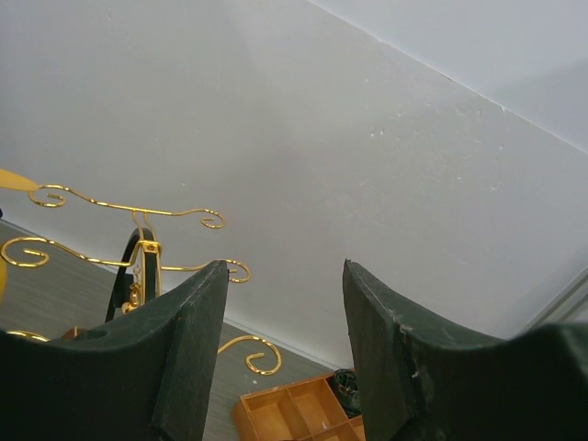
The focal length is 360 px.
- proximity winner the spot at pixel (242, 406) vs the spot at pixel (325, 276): spot at pixel (242, 406)
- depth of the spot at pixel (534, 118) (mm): 532
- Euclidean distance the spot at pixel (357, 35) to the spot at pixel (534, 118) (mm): 290
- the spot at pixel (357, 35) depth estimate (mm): 518
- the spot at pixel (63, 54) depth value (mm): 576
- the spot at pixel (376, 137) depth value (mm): 573
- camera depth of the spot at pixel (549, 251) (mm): 614
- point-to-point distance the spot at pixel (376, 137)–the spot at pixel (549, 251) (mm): 363
